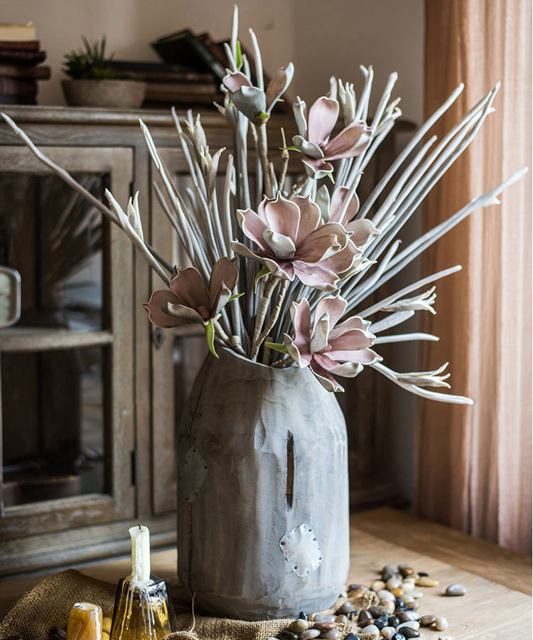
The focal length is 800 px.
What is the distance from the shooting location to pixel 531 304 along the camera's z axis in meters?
1.36

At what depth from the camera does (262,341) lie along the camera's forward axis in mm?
1043

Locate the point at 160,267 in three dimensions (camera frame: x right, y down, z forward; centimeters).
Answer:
(-14, -7, 104)

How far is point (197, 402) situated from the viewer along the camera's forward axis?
1088 mm

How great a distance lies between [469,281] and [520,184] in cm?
20

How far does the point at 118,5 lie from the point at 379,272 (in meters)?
0.92

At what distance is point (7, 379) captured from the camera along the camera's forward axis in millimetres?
1400

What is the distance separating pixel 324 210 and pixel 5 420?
0.75m

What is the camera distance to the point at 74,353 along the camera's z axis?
145 cm

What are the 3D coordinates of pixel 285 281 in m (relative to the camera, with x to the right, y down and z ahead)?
(0.02, -0.05, 1.00)

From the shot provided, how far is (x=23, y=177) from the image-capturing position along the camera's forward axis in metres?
1.38

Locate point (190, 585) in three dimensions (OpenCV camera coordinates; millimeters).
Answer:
(-104, 364, 1101)

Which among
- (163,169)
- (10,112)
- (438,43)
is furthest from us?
(438,43)

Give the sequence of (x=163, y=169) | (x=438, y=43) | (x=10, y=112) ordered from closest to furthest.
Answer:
(x=163, y=169)
(x=10, y=112)
(x=438, y=43)

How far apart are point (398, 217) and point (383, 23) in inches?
35.0

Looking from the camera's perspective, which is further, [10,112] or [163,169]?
[10,112]

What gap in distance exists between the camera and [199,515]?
1.08 metres

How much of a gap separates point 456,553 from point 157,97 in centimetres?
100

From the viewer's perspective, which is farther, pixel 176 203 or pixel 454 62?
pixel 454 62

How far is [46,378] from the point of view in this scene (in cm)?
144

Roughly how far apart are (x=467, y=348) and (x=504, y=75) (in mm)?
483

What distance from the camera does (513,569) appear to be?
1314mm
